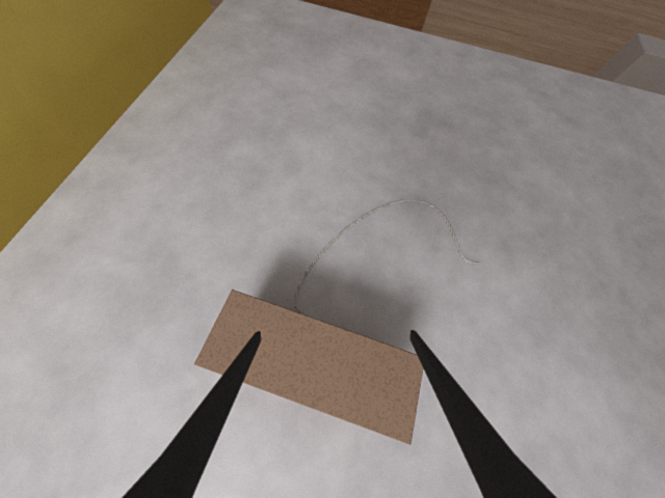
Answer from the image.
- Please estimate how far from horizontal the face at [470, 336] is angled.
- About 0 deg
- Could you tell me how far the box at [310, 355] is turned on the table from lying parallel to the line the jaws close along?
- About 19 deg
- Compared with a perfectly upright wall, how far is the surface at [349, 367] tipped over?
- About 90 deg
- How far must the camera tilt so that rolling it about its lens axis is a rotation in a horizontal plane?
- About 23 deg
